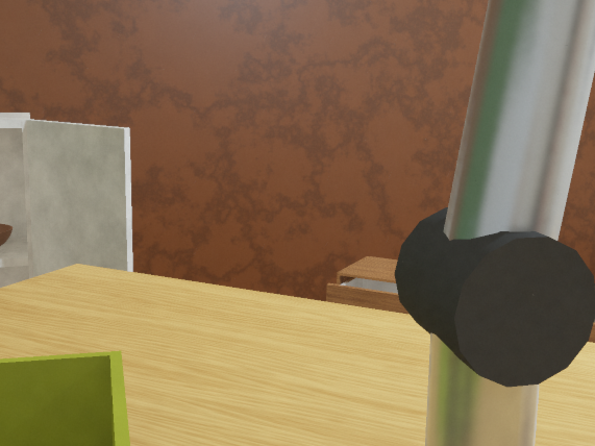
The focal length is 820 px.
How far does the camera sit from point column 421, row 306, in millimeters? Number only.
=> 369
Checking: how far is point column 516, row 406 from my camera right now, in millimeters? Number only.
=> 358
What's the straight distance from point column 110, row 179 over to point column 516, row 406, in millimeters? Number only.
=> 1289
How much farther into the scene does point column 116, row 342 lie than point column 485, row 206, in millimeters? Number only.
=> 378
